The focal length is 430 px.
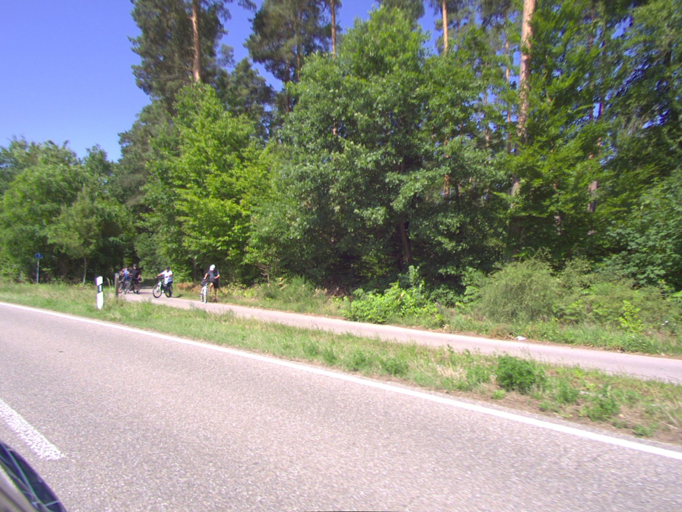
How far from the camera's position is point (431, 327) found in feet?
39.2

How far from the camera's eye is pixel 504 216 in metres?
15.3

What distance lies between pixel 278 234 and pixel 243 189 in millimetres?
5633

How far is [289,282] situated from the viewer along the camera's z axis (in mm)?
21328

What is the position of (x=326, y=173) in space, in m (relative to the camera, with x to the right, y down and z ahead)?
(-0.45, -2.59, 13.84)

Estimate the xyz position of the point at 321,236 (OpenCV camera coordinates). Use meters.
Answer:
(-0.77, -0.77, 17.01)

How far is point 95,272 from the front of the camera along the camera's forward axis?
114 feet

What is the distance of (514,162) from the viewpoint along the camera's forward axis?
580 inches

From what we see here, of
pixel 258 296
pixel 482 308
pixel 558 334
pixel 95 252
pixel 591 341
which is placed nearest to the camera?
pixel 591 341

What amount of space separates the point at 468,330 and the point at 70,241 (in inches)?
1236

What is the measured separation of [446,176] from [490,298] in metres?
3.92

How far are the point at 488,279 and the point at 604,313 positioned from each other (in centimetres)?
528

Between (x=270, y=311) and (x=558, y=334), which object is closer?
(x=558, y=334)

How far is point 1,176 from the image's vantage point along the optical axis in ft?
184

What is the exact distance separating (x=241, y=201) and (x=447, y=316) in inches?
538

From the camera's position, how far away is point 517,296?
11.9 m

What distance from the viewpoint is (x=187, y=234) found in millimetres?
23255

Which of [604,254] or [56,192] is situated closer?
[604,254]

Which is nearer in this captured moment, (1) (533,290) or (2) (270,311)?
(1) (533,290)

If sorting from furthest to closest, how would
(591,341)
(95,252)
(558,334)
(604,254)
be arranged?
(95,252)
(604,254)
(558,334)
(591,341)

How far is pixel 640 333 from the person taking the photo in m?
9.40

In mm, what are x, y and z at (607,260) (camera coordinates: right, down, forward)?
(8604, 136, 13481)

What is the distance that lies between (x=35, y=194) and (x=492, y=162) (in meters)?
32.9
